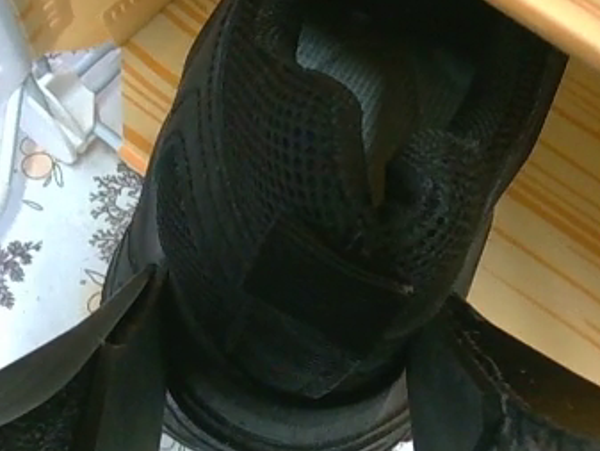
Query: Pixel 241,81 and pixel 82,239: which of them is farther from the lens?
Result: Pixel 82,239 is further.
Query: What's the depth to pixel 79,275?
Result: I'd estimate 21.6 centimeters.
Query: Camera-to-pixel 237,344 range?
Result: That's 12.3 centimeters.
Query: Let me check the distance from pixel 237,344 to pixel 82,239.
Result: My estimate is 11.5 centimeters.
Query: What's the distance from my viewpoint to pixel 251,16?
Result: Approximately 11.7 centimeters.
